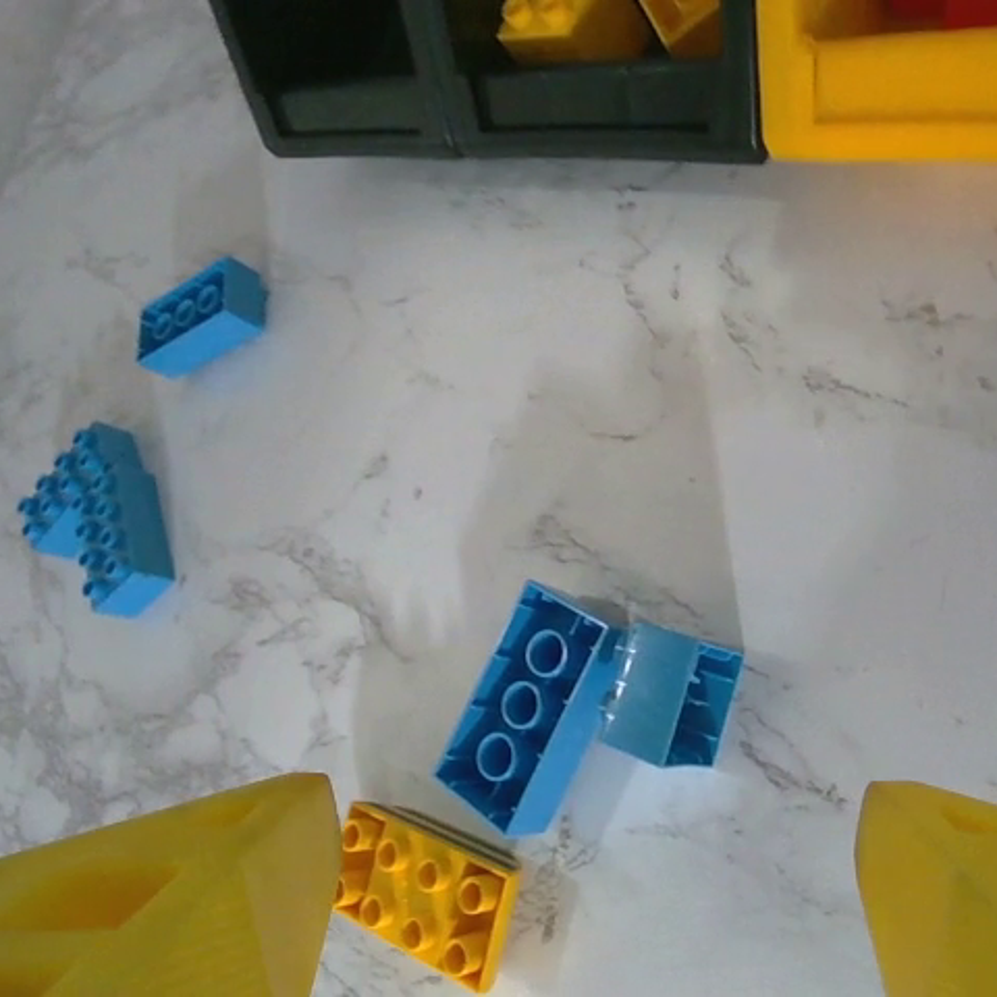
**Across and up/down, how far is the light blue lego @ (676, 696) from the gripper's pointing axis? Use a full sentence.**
The sideways and vertical offset from the gripper's axis to the light blue lego @ (676, 696) is 0.018 metres right and 0.051 metres down.

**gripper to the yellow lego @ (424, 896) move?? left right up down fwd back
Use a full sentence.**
From the current fingertip position, the yellow lego @ (424, 896) is reached by moving 0.049 metres left, 0.125 metres down and 0.093 metres forward.

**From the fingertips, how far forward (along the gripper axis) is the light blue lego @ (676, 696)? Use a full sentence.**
Along where the gripper points, the separation between its tips and the light blue lego @ (676, 696) is 0.089 metres.

